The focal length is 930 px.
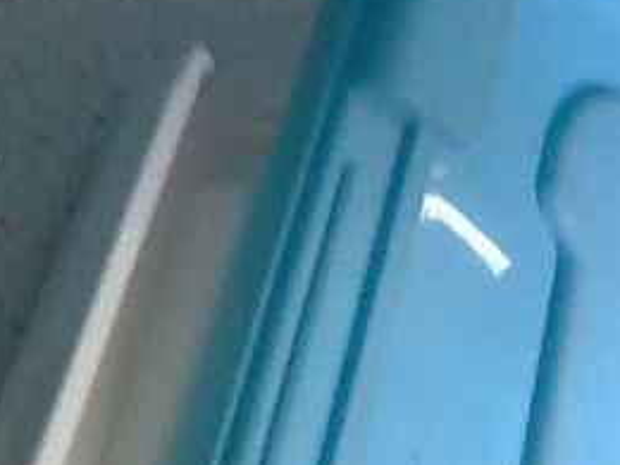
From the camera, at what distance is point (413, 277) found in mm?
149

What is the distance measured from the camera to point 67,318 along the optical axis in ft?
0.98

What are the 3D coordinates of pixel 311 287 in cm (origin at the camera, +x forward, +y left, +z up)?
(13.7, 0.0, -0.8)

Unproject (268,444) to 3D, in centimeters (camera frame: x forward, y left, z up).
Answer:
(13.0, 0.6, -2.8)

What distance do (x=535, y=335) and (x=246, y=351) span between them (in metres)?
0.06

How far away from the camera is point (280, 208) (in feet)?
0.46

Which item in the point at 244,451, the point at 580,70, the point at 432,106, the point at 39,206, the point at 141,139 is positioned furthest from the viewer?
the point at 141,139

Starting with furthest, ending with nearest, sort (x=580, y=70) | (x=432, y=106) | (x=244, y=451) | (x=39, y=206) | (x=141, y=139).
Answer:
(x=141, y=139), (x=39, y=206), (x=580, y=70), (x=432, y=106), (x=244, y=451)

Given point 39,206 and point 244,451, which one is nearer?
point 244,451

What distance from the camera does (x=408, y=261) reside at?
0.479 feet

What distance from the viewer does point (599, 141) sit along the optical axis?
0.586 feet

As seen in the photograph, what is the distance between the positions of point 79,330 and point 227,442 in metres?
0.18

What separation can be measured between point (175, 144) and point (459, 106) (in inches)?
7.36

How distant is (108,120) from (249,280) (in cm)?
19.0

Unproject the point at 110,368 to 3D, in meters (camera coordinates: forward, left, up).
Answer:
(0.308, 0.066, -0.044)

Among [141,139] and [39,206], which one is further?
[141,139]

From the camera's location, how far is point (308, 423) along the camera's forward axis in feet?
0.44

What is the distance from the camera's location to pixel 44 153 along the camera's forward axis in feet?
0.98

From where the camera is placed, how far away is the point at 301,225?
5.44 inches

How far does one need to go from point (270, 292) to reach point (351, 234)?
0.051ft

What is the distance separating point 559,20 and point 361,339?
0.254 feet

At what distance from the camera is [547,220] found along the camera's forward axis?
0.553ft
